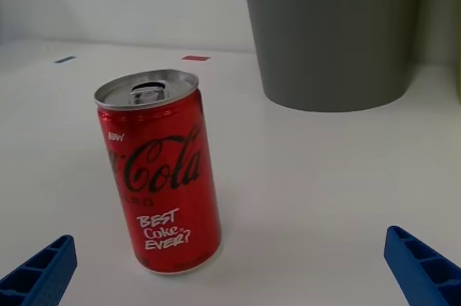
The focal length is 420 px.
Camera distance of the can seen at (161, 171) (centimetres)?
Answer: 20.0 centimetres.
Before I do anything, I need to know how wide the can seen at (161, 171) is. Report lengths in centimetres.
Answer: 4.9 centimetres.
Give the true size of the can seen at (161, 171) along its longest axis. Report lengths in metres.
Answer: 0.108 metres.
